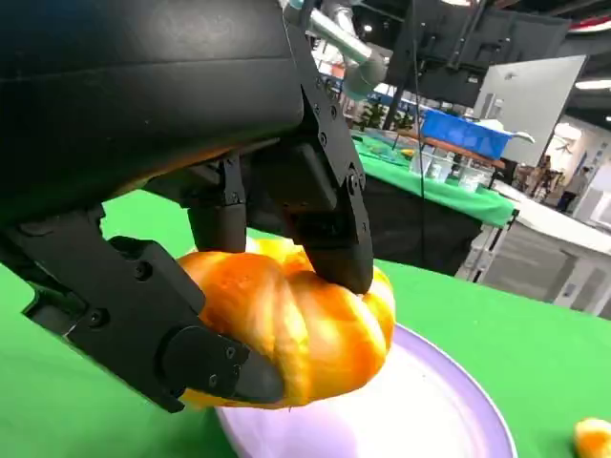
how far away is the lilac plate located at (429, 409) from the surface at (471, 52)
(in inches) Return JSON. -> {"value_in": 97.3}
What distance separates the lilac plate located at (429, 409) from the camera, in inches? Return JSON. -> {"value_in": 10.5}
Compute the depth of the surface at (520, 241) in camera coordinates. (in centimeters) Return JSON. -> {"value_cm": 464.6}
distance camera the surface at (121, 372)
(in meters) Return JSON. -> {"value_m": 0.080}
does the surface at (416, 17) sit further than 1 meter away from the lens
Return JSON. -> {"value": true}
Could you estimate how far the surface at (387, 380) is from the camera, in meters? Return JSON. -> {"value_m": 0.287}
